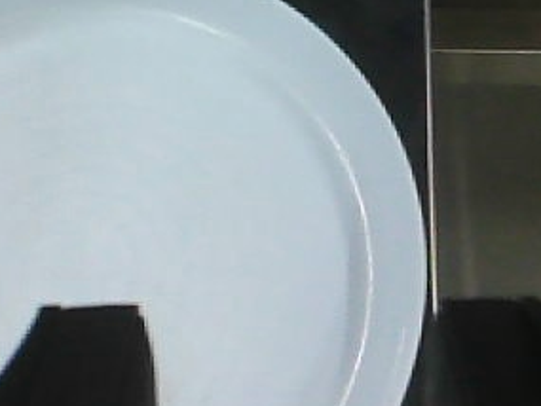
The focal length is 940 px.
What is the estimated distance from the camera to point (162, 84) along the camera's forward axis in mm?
282

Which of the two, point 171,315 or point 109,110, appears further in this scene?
point 109,110

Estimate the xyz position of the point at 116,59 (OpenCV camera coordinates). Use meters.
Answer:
(-0.047, -0.043, 0.285)

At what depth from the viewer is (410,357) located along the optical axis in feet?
0.778

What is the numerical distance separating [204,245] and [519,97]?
916 mm

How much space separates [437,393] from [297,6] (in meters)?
0.200

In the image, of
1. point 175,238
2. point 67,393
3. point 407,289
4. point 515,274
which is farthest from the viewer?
point 515,274

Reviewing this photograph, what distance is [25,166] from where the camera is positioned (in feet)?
0.907

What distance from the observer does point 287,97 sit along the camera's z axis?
0.900ft

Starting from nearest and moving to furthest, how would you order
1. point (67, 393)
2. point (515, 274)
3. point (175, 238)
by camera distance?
point (67, 393)
point (175, 238)
point (515, 274)

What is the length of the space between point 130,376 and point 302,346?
0.156 m

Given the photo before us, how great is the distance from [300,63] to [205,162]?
40 millimetres

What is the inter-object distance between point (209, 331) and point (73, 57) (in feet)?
0.309

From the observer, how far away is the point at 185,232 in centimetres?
26.7

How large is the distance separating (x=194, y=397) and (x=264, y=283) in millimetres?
35

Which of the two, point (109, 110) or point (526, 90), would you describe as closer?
point (109, 110)

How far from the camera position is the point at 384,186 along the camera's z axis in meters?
0.256

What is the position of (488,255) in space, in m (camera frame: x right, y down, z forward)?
(0.241, 0.057, 1.057)

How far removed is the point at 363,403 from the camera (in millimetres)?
238

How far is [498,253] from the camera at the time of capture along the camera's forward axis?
1056 millimetres

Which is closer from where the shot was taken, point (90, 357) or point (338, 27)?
point (90, 357)

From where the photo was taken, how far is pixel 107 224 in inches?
10.59

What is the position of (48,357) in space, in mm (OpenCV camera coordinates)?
(-23, 16, 100)
